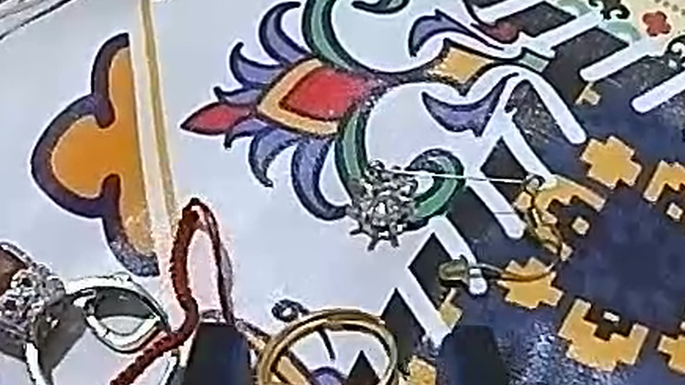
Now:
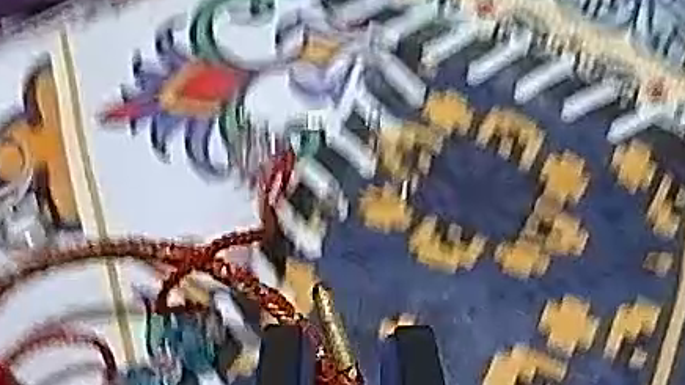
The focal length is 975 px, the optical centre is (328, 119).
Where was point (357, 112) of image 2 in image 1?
[504, 151]
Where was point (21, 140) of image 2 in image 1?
[87, 141]
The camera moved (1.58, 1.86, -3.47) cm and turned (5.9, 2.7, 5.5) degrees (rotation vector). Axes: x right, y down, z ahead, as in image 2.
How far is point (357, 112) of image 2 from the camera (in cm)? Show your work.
In image 1: (504, 151)
Lens distortion: small
With the camera's turn undone = (504, 151) rotated by (-5.9, -2.7, -5.5) degrees = (465, 237)
Parallax in y = 237 - 112 = 125 px
Pixels from centre = 237 - 119 = 118 px
Depth = (focal length × move down - pixels from centre × move ahead) / parallax = (975 × 1.86 - 118 × (-3.47)) / 125 = (1813.5 - (-409.46)) / 125 = 2222.96 / 125 = 17.8 cm
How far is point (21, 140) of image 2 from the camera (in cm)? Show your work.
In image 1: (87, 141)
Lens distortion: too large to triangulate
Depth ≈ 18.5 cm
